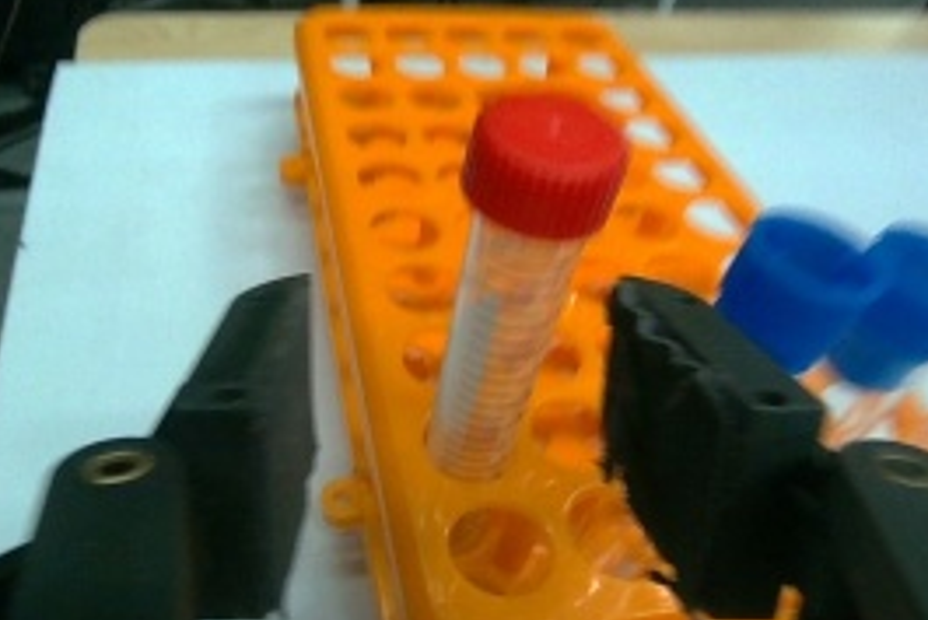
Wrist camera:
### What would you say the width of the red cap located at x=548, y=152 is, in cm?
1.9 centimetres

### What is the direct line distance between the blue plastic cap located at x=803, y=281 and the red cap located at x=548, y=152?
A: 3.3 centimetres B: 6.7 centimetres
A

